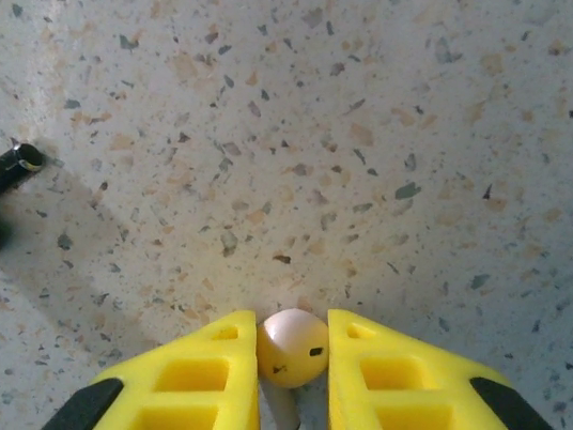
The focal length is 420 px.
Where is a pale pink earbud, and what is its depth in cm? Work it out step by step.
Position in the image: (293, 350)
Edges: (292, 308), (292, 387)
Span in pixels = 387 - 308 = 79 px
Actual span ≈ 1.6 cm
Distance from the camera = focal length · actual span / span in pixels = 420 · 1.6 / 79 = 8.5 cm
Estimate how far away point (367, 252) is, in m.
0.089
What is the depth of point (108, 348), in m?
0.100
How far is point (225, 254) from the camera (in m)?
0.090
